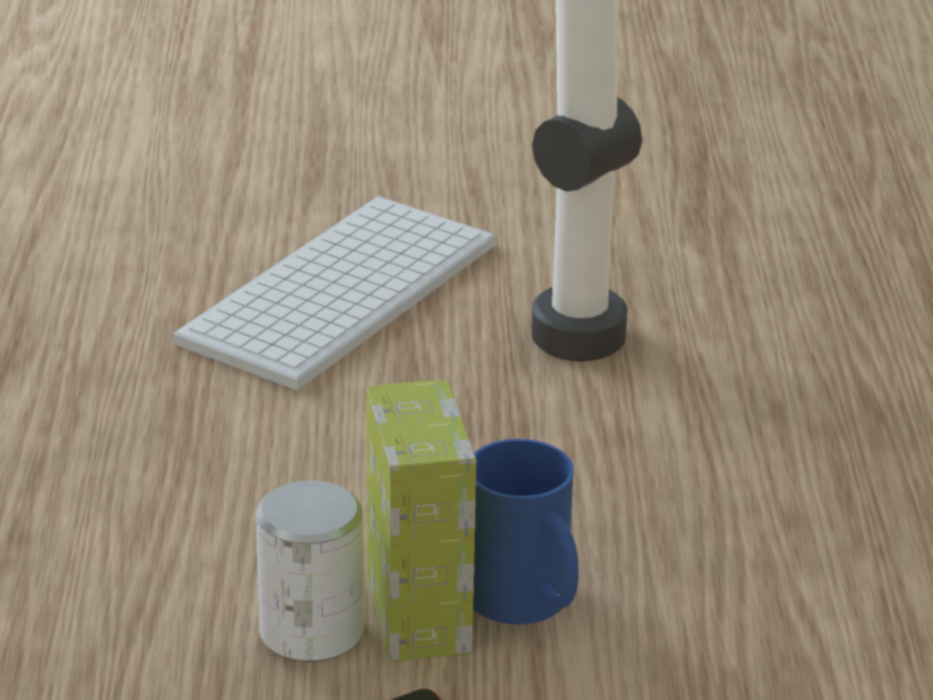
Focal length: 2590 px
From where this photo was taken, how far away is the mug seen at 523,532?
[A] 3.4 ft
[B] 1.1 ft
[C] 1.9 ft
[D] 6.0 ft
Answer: D
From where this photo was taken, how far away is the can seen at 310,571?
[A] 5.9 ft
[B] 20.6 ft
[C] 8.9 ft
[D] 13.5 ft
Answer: A
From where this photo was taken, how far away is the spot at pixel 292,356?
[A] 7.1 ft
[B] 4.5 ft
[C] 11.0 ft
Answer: A
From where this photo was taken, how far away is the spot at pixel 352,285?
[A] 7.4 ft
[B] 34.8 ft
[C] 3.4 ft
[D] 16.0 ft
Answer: A
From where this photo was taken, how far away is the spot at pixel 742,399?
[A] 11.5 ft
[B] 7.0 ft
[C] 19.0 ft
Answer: B
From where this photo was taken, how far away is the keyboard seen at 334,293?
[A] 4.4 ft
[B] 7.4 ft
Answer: B
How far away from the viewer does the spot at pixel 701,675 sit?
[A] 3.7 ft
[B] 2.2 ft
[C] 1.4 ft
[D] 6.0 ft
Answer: D
